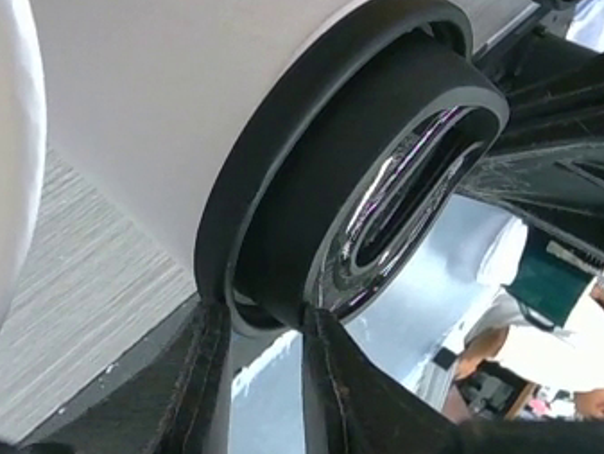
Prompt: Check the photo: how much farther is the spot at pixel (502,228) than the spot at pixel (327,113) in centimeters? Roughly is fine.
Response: 73

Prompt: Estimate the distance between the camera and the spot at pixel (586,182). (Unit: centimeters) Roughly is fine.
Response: 20

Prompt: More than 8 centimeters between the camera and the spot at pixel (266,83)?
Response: Yes.

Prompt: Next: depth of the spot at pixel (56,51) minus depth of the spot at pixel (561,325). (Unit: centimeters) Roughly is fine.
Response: -73

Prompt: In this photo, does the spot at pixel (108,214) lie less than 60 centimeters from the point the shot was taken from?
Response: Yes.

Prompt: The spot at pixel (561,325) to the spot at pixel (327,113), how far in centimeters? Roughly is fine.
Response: 85

